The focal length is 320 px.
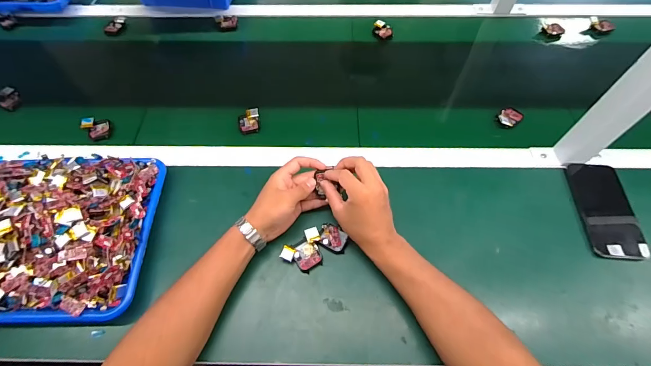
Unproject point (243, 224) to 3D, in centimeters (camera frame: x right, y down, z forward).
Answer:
(-11.0, 5.6, 43.5)

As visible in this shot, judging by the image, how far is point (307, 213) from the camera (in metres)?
0.505

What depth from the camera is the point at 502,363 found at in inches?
13.27

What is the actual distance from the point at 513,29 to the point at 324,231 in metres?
0.689

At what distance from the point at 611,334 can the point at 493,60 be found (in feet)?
2.244

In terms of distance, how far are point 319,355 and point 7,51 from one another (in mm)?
1385

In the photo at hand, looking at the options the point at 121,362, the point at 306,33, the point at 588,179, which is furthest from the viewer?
the point at 306,33

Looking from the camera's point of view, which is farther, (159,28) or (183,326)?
(159,28)

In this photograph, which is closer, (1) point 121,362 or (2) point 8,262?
(1) point 121,362

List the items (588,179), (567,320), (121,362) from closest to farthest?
(121,362)
(567,320)
(588,179)

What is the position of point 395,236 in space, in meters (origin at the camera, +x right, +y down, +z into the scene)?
(0.094, 0.072, 0.433)

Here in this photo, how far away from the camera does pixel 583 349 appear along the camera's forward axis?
40.5 cm

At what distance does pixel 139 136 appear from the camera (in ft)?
1.927

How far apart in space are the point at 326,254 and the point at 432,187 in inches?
7.94

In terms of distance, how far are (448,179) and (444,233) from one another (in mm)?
94

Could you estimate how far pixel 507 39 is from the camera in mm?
793

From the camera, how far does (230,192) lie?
0.532 m

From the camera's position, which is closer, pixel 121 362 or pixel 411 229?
pixel 121 362

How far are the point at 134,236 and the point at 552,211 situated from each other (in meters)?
0.614

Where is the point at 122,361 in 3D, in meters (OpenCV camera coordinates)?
(-0.216, 0.189, 0.343)

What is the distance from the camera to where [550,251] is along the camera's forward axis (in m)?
0.471

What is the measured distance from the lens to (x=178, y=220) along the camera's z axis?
500 mm

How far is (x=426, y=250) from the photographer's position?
1.557 ft
